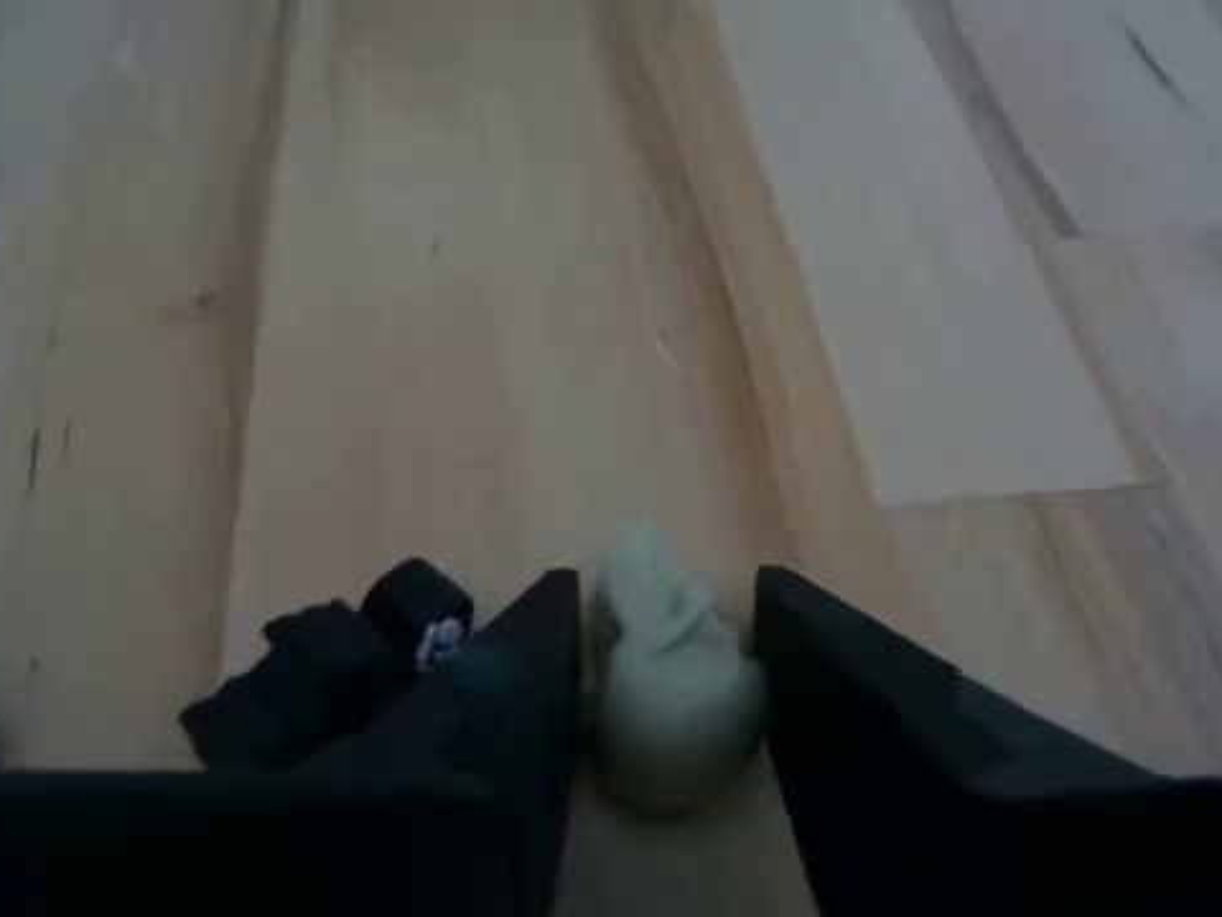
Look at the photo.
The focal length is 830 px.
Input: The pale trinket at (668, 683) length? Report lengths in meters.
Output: 0.031 meters.
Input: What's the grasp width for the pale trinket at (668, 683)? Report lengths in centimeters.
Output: 2.0 centimeters.
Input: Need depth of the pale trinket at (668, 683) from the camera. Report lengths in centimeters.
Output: 9.4 centimeters.
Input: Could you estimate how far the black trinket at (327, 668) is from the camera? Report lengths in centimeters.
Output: 9.3 centimeters.
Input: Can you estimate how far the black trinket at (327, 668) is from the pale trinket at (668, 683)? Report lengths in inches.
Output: 1.5 inches.
